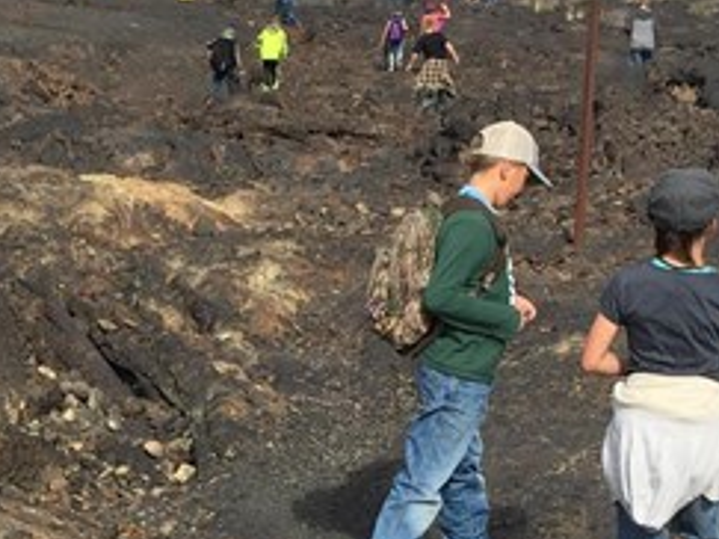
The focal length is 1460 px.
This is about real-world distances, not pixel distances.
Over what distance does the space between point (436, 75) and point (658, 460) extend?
51.1 feet

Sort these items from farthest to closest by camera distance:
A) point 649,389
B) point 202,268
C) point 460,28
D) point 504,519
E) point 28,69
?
1. point 460,28
2. point 28,69
3. point 202,268
4. point 504,519
5. point 649,389

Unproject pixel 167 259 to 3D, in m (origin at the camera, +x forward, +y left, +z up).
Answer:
(11.58, 1.53, 0.08)

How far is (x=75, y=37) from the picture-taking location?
955 inches

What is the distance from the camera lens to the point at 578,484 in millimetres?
7806

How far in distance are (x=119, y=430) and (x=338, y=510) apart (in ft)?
6.03

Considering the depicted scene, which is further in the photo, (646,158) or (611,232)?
(646,158)

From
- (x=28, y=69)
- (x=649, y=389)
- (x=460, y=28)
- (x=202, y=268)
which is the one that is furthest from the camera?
(x=460, y=28)

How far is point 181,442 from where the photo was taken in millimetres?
8618

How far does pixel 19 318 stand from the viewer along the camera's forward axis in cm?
932

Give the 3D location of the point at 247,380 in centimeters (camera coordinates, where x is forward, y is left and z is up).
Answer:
(958, 74, -73)

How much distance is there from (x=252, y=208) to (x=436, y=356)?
8.92 meters

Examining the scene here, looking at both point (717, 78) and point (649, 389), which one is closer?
point (649, 389)

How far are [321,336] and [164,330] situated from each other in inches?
47.0

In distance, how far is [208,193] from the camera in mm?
14980

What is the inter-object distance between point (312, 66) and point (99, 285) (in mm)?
14551

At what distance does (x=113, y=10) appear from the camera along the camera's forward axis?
28.2 m

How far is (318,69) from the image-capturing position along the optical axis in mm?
24484

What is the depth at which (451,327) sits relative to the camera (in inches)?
223

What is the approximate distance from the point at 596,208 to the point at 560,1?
20830 mm

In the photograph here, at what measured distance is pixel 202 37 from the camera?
2651 cm

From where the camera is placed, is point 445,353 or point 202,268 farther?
point 202,268

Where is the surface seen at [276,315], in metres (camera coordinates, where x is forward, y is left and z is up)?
(10.93, 0.62, -0.34)
